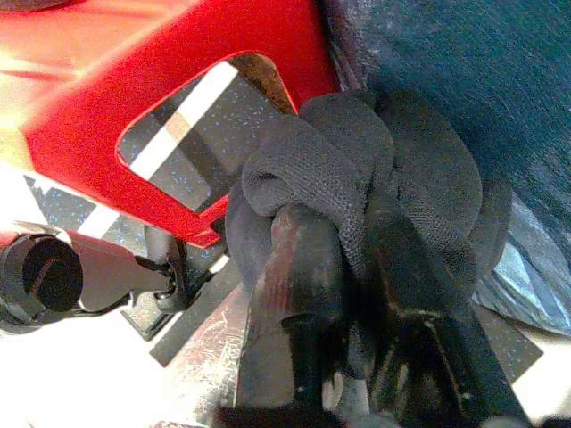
1. I need to know which is nearer the camera, the bunched dark sock at column 376, row 170 or the spot at column 430, row 166.
The bunched dark sock at column 376, row 170
2. I need to know which is nearer the camera, the spot at column 27, row 230 or the spot at column 438, row 99.
The spot at column 438, row 99
3. I need to know which is nearer the camera, the spot at column 522, row 303 or the spot at column 471, row 59.
The spot at column 471, row 59
4. I need to know which is nearer the camera, the spot at column 219, row 54 or the spot at column 416, row 171.
The spot at column 416, row 171
5. Give the 3D distance separating the spot at column 438, row 99 and the bunched dark sock at column 376, row 170.
About 139 millimetres
6. Please give distance of the spot at column 522, row 303 from the spot at column 471, row 59.
About 255 millimetres
7. What's the distance between the spot at column 416, row 171 and the spot at column 430, row 166?
About 11 millimetres
